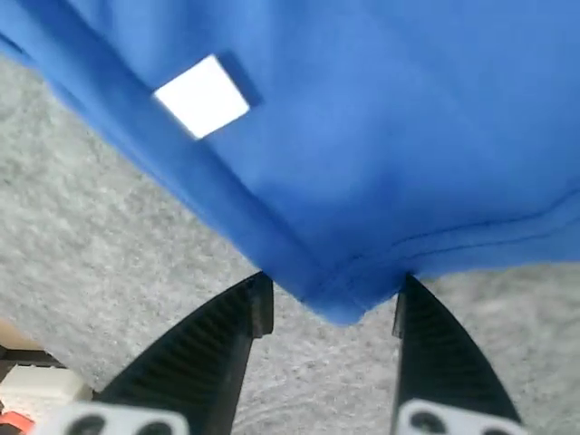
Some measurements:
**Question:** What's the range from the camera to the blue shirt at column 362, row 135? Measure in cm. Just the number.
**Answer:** 10.2

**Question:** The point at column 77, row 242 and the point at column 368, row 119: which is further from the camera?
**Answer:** point at column 77, row 242

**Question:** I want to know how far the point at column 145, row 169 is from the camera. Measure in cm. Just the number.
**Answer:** 11.8

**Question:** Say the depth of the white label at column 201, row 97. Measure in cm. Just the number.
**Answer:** 10.4

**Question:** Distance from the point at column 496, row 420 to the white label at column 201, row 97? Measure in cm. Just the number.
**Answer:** 9.4

